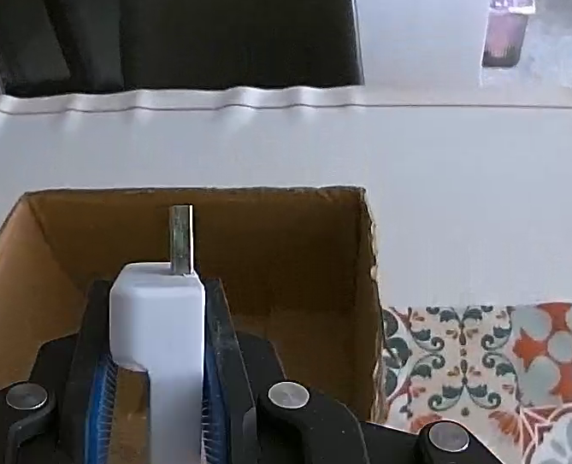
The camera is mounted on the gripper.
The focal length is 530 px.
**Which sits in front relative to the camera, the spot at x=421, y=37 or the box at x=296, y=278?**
The box at x=296, y=278.

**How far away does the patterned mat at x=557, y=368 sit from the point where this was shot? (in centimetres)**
Approx. 38.6 centimetres.

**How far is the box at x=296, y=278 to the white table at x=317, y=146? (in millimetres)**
Approx. 226 millimetres.

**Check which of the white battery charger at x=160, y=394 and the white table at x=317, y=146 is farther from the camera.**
The white table.

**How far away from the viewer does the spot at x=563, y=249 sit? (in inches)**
Approx. 17.9 inches.

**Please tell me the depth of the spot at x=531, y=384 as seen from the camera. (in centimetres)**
Approx. 38.1 centimetres.

